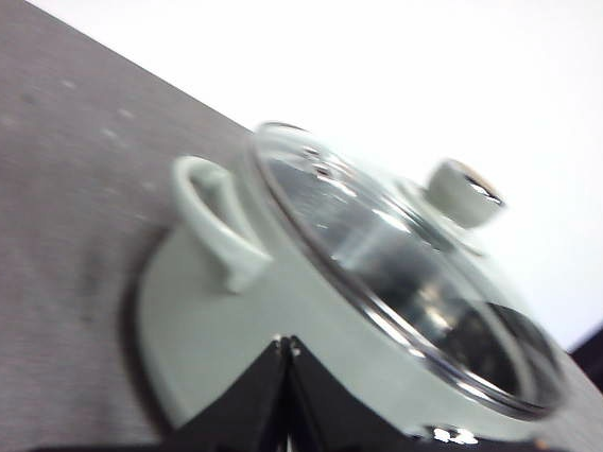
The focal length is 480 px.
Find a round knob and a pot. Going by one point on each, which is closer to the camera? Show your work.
Round knob: pixel (459, 191), depth ~ 26.4 cm
Pot: pixel (291, 243), depth ~ 20.3 cm
Comparison: 20.3 < 26.4
Closer: pot
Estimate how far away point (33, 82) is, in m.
0.459
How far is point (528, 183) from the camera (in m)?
1.013
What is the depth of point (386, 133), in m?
0.864
